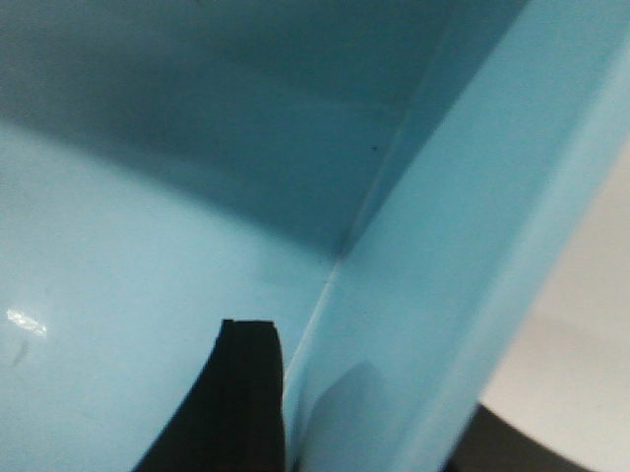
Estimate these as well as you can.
What distance is the surface at (40, 14) from the camera at? roughly 15.5 centimeters
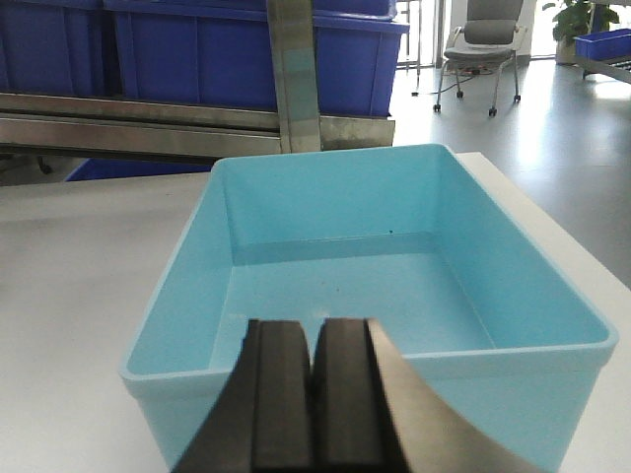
What distance is the surface at (484, 359) from the camera at? roughly 23.9 centimeters
